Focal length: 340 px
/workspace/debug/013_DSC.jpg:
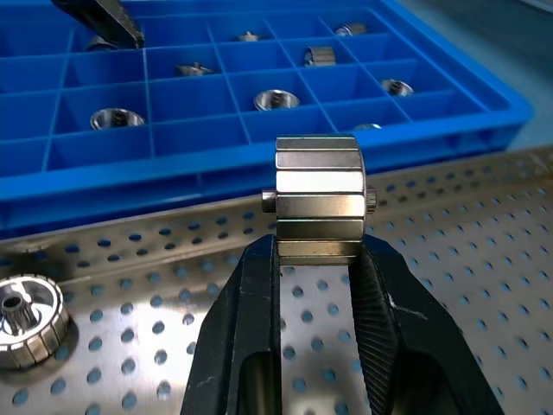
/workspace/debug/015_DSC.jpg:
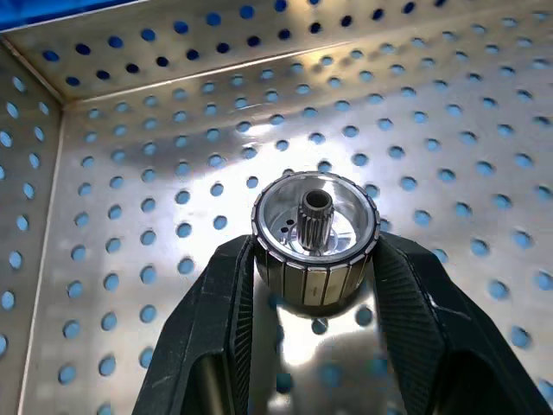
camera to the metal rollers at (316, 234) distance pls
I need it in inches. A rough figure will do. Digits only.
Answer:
3
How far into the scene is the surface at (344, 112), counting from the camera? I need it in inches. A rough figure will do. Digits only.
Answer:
6
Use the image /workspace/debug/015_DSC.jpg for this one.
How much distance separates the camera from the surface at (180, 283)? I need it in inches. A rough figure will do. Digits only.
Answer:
5
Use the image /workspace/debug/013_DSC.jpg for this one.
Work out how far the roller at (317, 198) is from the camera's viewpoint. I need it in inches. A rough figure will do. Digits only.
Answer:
3
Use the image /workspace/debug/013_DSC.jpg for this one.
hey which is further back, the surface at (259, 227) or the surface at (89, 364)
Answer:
surface at (259, 227)
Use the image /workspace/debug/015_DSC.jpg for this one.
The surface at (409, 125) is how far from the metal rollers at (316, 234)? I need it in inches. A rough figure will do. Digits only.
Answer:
3
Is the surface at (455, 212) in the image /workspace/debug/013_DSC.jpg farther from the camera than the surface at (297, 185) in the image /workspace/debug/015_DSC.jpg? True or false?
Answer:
true
